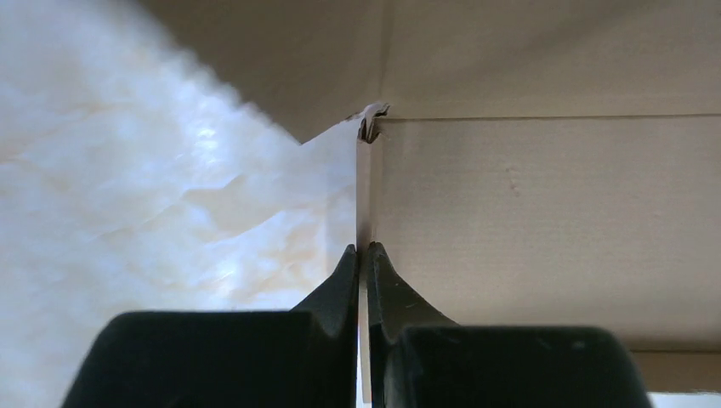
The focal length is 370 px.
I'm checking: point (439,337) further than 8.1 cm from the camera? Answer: nope
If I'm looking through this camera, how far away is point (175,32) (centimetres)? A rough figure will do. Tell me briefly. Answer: The camera sees point (175,32) at a depth of 13 cm.
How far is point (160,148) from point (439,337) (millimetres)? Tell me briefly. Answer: The distance of point (160,148) from point (439,337) is about 158 mm.
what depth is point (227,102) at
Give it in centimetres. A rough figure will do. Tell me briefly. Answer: Point (227,102) appears at a camera distance of 15 cm.
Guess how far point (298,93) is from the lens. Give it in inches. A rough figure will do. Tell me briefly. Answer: Seen from the camera, point (298,93) lies at a depth of 6 in.
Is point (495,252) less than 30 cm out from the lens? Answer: yep
